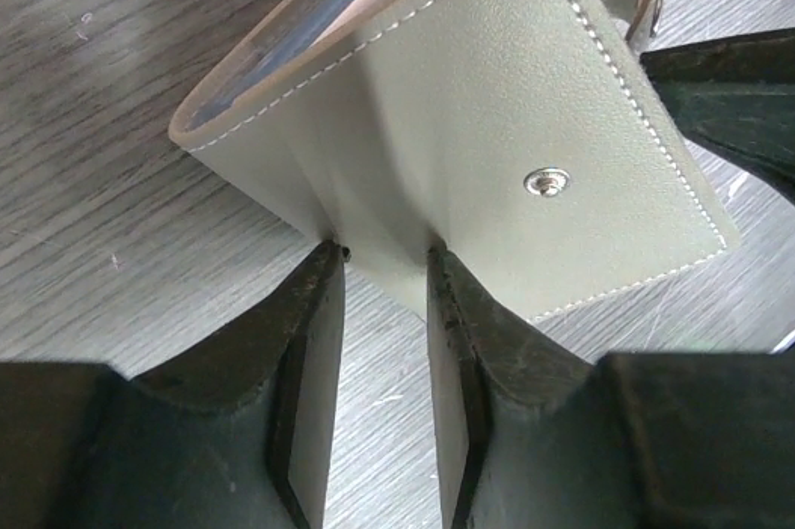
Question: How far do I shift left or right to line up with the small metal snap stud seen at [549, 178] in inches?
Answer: Just about 1.3in right.

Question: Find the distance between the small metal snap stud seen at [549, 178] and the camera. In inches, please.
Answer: Close to 4.9in.

